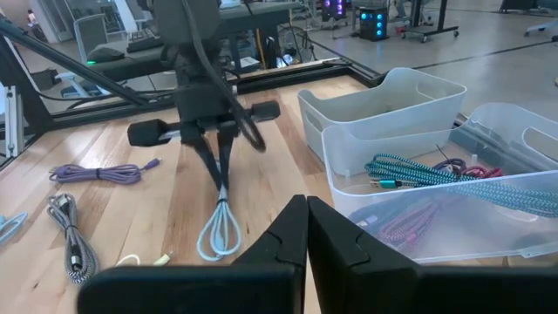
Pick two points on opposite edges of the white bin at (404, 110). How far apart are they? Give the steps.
Real size ≈ 21.2 cm
Edges: (304, 127), (466, 89)
Apparent size = √((466 − 304)² + (127 − 89)²) = 166 px
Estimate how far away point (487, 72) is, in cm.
273.8
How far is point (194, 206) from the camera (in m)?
0.35
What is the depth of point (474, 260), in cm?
23.7
